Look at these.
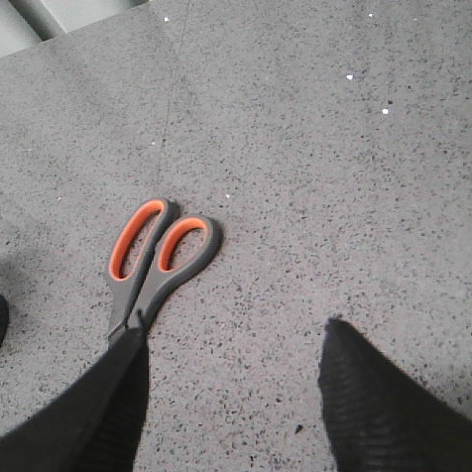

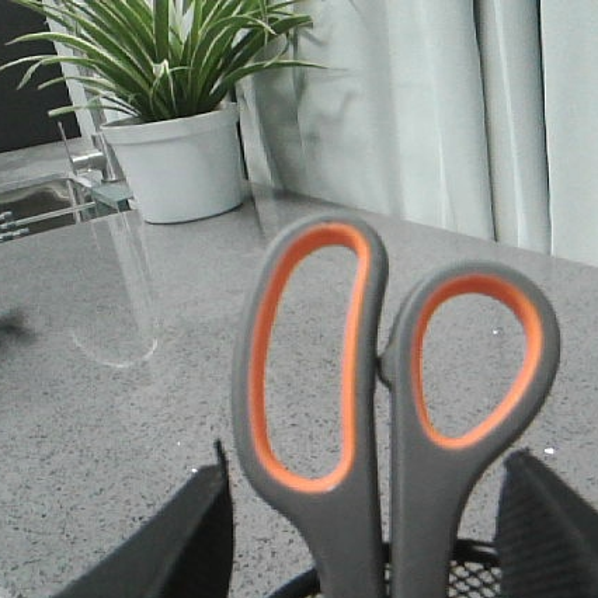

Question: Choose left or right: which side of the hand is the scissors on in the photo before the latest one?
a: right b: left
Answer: b

